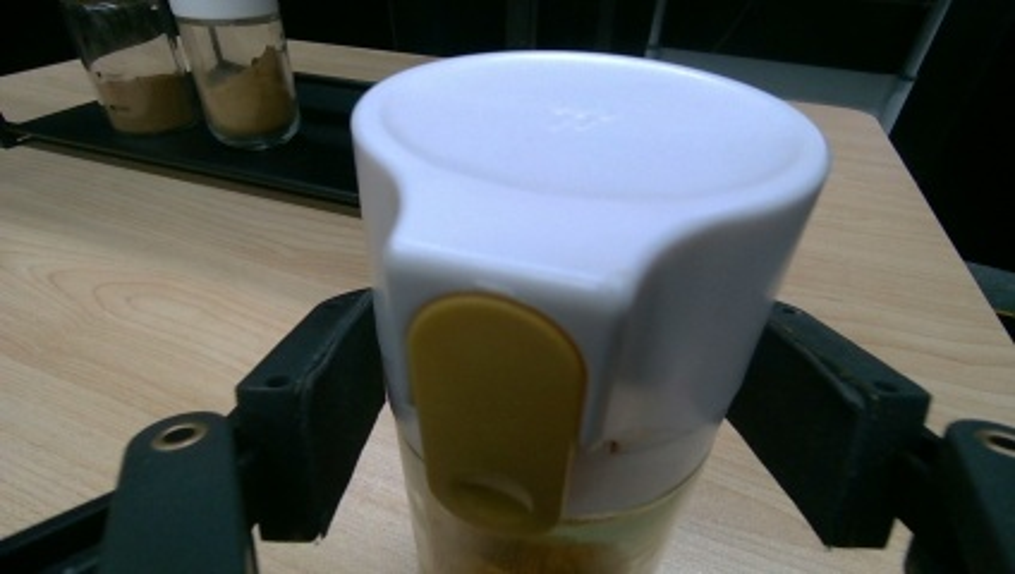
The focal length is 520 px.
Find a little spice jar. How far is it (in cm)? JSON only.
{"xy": [231, 29], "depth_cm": 28.0}
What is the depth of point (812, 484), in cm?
6.8
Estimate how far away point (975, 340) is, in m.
0.20
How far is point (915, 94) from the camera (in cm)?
150.9
